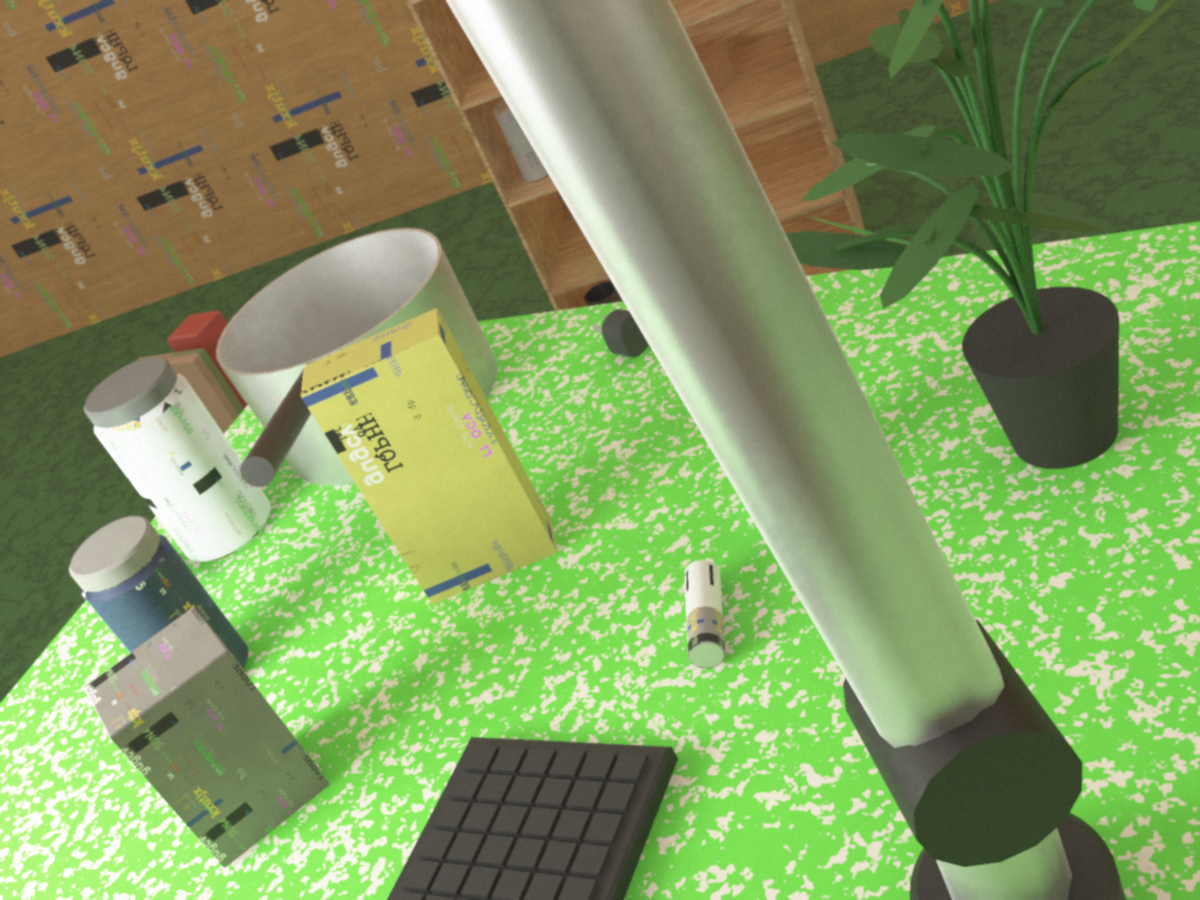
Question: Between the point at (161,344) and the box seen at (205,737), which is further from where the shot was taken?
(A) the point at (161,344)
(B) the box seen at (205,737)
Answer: (A)

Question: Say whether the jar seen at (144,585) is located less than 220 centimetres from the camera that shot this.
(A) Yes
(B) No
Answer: (A)

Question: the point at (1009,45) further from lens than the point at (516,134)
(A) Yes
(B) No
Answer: (A)

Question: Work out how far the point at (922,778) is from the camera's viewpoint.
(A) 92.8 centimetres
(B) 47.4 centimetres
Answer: (B)

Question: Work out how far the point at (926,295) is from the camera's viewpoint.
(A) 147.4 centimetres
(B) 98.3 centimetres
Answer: (B)

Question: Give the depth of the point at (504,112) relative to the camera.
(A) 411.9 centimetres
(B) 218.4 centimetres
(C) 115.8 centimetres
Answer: (B)

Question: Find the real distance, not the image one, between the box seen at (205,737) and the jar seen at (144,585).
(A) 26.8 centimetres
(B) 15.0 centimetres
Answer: (B)

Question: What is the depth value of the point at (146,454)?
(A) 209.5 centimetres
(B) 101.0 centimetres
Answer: (B)

